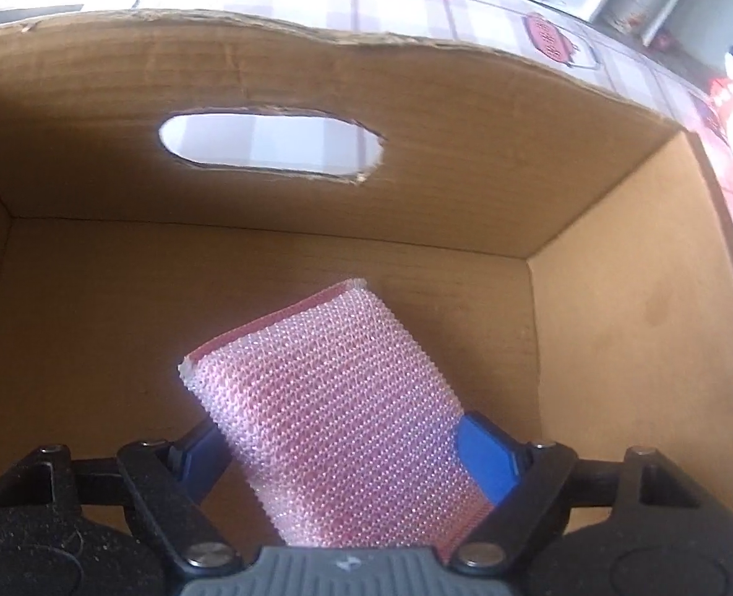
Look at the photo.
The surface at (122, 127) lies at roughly 13.7 cm from the camera.
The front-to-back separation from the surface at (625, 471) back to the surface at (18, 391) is 7.8 cm.
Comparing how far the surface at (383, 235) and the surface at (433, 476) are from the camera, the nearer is the surface at (433, 476).
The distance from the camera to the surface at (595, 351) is 18.5 cm.
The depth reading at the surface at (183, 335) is 18.9 cm.
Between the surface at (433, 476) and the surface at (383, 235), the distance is 11.7 cm.
